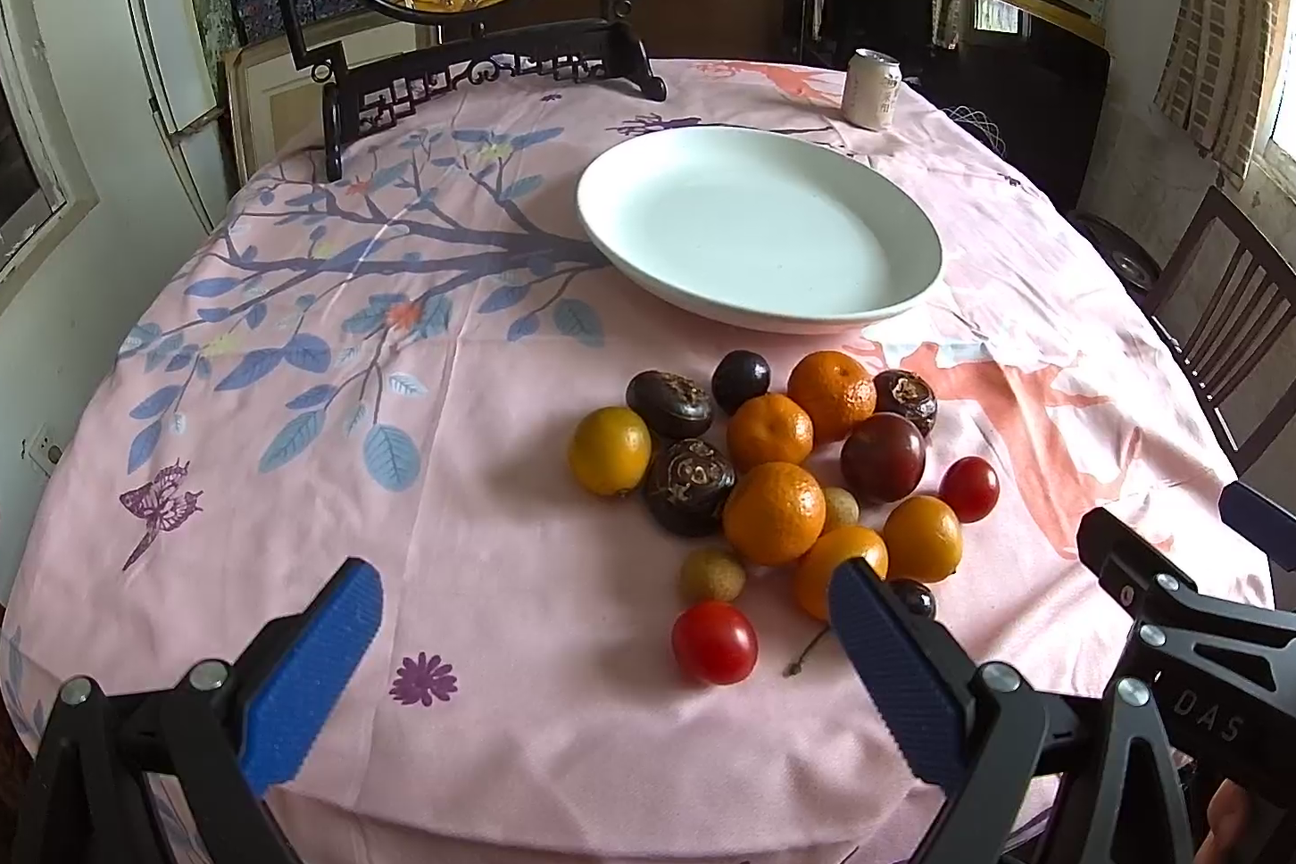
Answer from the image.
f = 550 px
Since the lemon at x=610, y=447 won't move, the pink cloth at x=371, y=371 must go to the right in the image to meet it.
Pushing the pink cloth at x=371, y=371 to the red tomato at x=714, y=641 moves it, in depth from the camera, closer
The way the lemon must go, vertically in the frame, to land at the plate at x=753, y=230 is up.
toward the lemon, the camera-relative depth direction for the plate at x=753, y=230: closer
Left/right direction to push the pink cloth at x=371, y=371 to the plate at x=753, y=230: right.
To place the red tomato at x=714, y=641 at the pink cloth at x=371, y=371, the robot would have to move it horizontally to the left in the image.
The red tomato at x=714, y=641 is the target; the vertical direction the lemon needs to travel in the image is down.
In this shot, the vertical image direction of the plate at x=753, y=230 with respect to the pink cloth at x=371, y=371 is up.
